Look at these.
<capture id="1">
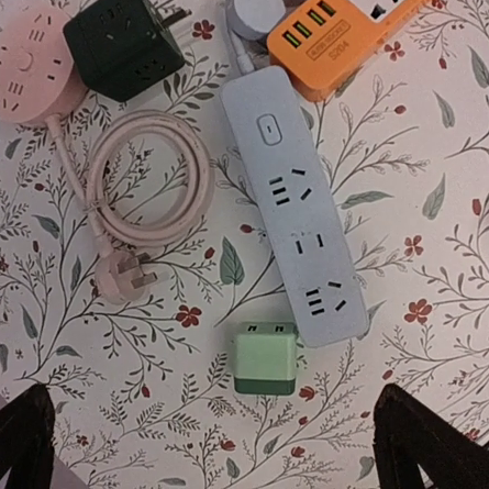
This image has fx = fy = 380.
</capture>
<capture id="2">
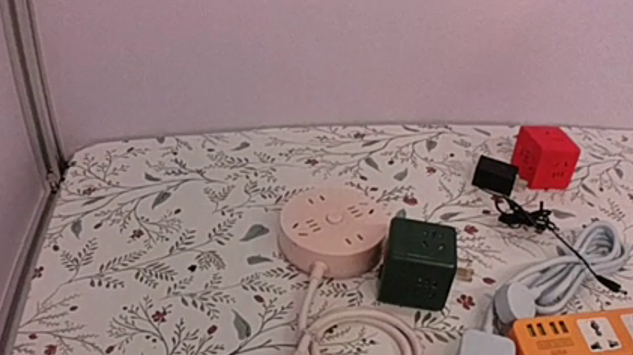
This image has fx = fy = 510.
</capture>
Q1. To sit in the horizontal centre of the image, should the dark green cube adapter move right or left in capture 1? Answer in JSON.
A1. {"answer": "right"}

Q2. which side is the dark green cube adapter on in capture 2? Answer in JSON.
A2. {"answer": "right"}

